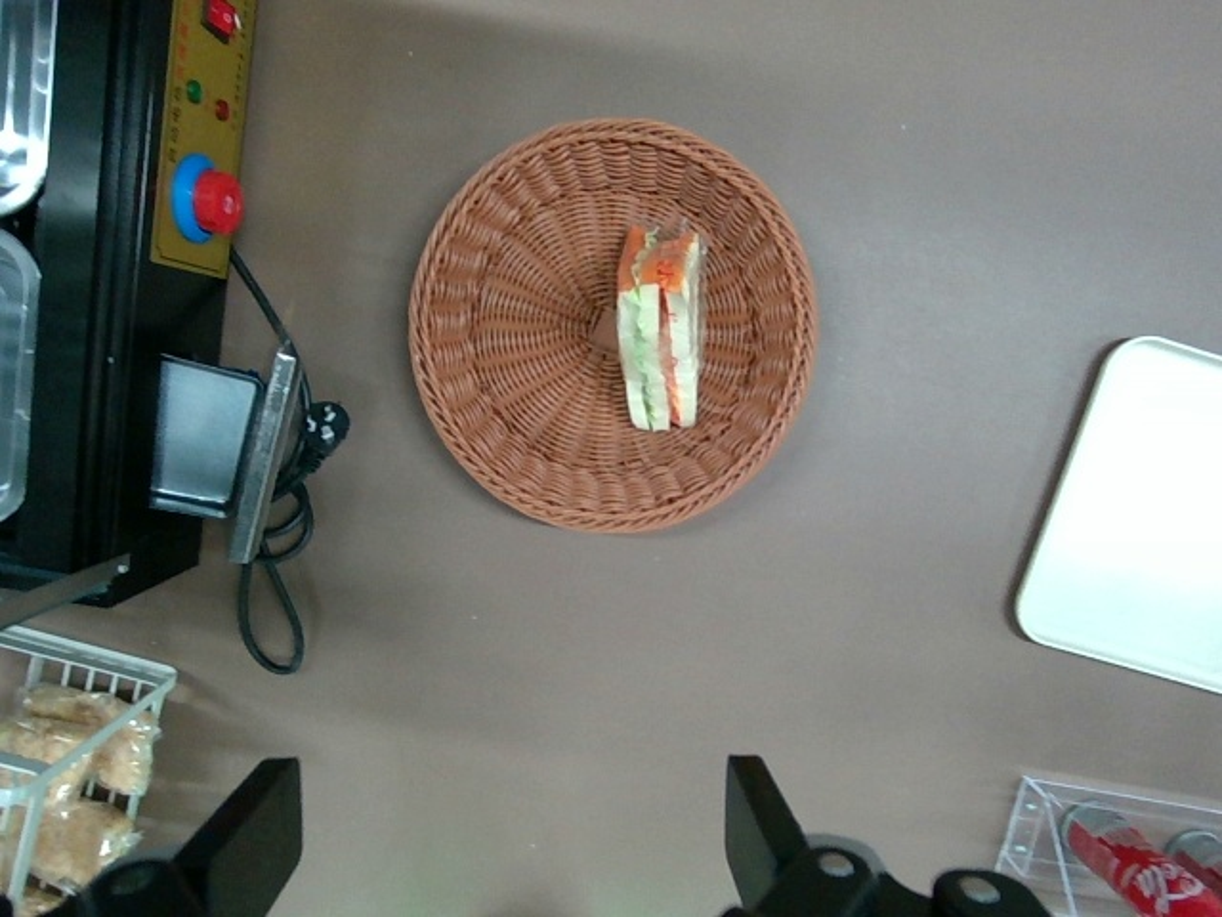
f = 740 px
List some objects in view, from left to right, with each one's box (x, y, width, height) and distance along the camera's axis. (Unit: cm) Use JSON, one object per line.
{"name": "packaged bread", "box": [0, 716, 94, 90], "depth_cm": 55.3}
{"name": "white wire basket", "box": [0, 627, 178, 279], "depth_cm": 58.3}
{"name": "black machine", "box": [0, 0, 254, 606], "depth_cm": 43.8}
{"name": "packaged bread", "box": [6, 799, 133, 93], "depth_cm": 57.6}
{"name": "packaged bread", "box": [23, 684, 135, 111], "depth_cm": 56.9}
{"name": "round wicker basket", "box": [409, 120, 408, 413], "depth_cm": 56.4}
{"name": "wrapped sandwich", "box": [617, 225, 86, 205], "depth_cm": 46.7}
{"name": "clear plastic bin", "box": [995, 776, 227, 141], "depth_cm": 64.5}
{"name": "white tray", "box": [1016, 336, 206, 356], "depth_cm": 61.4}
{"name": "red soda can", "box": [1062, 802, 160, 115], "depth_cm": 55.1}

